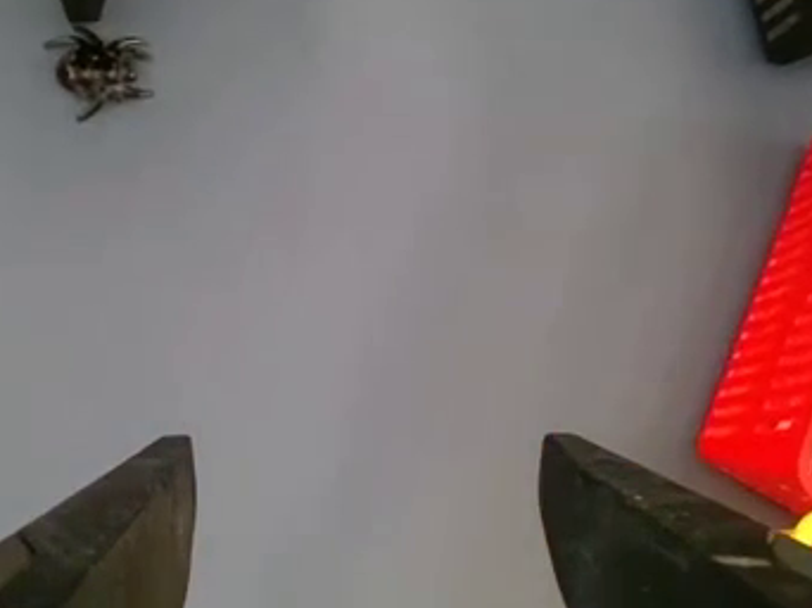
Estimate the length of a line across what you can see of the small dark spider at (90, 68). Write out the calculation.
Actual span: about 2.8 cm
Edges: (57, 80), (147, 48)
Span in pixels = sqrt((147 - 57)^2 + (80 - 48)^2) = 96 px
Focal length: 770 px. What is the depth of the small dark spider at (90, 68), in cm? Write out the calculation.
Distance = focal length * actual span / span in pixels = 770 * 2.8 / 96 = 22.5 cm
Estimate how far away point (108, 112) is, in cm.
22.5
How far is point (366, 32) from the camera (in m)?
0.244
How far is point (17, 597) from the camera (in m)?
0.062
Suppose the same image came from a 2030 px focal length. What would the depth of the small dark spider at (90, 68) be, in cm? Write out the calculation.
Distance = focal length * actual span / span in pixels = 2030 * 2.8 / 96 = 59.2 cm
